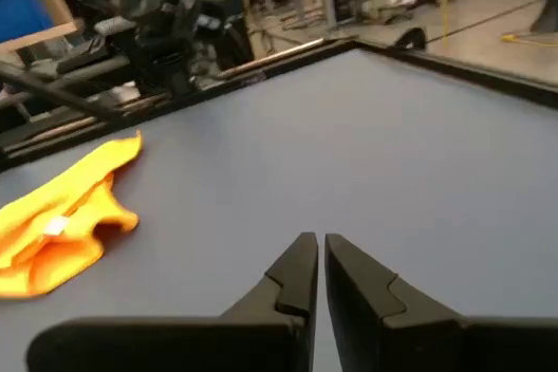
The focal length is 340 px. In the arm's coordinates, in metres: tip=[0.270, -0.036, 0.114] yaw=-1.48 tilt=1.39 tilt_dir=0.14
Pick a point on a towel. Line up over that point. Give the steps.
Towel: pixel (45, 236)
Where the gripper would land: below the picture
Error right in the picture ≈ -0.278 m
Error up in the picture ≈ 0.181 m
Picture right, in the arm's axes = (cos(yaw), sin(yaw)) = (cos(-1.48), sin(-1.48)) = (0.091, -0.996)
Picture up, in the arm's axes = (-sin(yaw), cos(yaw)) = (0.996, 0.091)
Move = error right × picture right + error up × picture up = -0.278 × (0.091, -0.996) + 0.181 × (0.996, 0.091) = (0.155, 0.293) m
Goal = tip + move = (0.270, -0.036) + (0.155, 0.293) = (0.425, 0.257) m
Distance to move = √(0.155² + 0.293²) = 0.331 m
Lined up already (within 0.02 m)? 0.331 ≥ 0.02, so no
